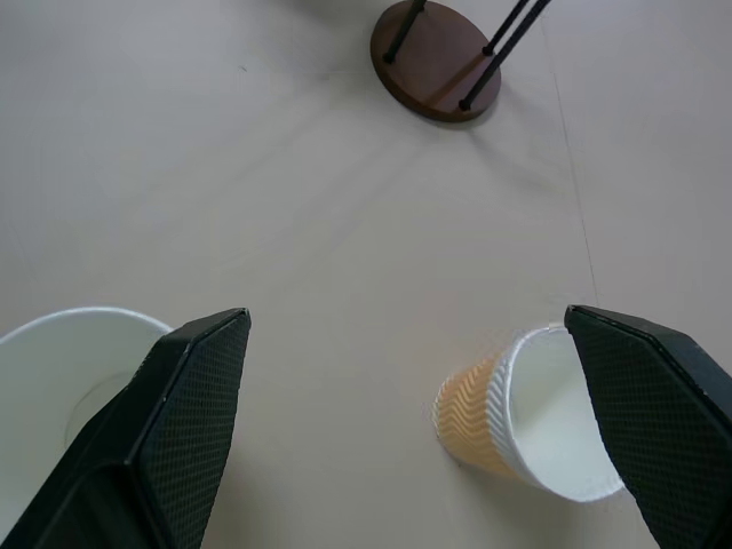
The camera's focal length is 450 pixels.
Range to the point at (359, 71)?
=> ~320 millimeters
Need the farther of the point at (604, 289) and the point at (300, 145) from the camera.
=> the point at (604, 289)
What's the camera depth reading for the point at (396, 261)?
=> ~285 millimeters
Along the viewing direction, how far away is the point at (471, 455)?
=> ~227 millimeters
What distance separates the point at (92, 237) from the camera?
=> ~228 millimeters
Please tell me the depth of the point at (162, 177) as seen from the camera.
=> ~248 millimeters
